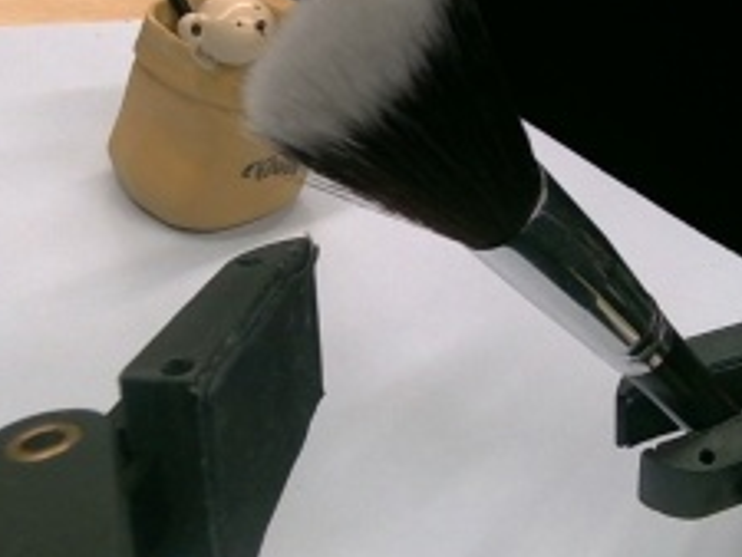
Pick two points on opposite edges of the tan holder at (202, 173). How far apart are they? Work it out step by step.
Real size ≈ 7.8 cm
Opposite edges: (136, 45), (239, 222)
Size in the image = √((239 - 136)² + (222 - 45)²) = 205 px
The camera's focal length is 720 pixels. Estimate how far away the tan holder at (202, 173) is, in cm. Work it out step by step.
Depth = focal length × real size / size in the image = 720 × 7.8 / 205 = 27.4 cm
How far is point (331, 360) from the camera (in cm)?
27.0
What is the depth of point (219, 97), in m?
0.27
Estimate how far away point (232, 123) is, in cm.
27.3
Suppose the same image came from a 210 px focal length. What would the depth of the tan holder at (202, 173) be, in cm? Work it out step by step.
Depth = focal length × real size / size in the image = 210 × 7.8 / 205 = 8.0 cm
